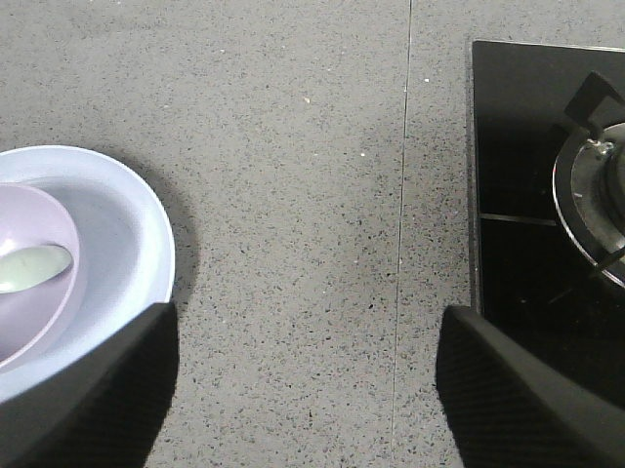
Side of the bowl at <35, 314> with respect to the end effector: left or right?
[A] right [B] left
B
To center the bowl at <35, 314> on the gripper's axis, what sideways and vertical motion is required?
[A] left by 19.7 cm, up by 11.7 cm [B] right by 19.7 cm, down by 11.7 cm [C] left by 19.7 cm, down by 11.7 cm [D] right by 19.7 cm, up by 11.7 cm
C
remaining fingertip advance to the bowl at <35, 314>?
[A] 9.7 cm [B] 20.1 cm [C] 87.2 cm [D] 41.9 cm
B
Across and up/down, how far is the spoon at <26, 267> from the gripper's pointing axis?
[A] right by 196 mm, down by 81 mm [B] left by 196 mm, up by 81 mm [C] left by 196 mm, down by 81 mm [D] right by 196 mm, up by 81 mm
C
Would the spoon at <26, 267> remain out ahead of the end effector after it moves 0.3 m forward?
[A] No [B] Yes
A
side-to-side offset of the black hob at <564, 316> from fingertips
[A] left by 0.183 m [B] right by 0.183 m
B
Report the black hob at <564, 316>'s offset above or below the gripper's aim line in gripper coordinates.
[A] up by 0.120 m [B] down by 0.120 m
B
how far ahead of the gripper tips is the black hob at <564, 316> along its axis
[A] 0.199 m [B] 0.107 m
A
